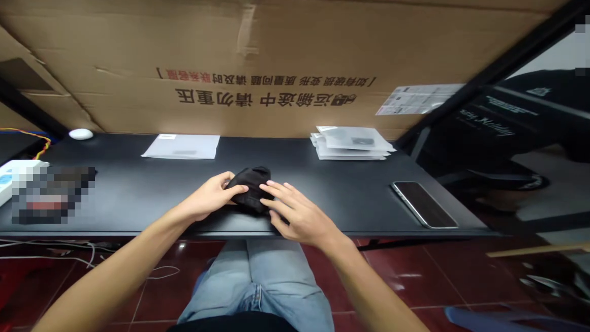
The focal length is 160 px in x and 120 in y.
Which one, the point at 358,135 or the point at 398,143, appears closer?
the point at 358,135

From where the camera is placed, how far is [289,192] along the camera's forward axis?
306 mm

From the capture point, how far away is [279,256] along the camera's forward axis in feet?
1.196

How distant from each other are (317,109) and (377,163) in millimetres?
305

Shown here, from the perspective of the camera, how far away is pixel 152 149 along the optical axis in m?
0.373

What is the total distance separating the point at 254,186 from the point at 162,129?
0.410 m

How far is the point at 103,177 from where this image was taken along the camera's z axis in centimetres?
28.9

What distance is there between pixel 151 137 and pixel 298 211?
0.560m

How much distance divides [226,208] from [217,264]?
0.233m

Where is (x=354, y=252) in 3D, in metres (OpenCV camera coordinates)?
(0.091, 0.187, 0.297)

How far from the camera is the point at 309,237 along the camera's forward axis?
28.1 cm

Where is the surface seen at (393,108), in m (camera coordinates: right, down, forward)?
(0.271, -0.221, 0.574)

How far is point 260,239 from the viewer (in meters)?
0.405

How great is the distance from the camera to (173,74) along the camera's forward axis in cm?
30.7

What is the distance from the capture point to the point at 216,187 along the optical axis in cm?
26.8

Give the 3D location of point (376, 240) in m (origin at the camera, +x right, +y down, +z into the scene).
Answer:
(0.344, 0.444, 0.842)

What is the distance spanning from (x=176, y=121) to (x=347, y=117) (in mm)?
528

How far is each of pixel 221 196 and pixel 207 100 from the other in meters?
0.328

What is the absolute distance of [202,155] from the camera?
0.404 meters
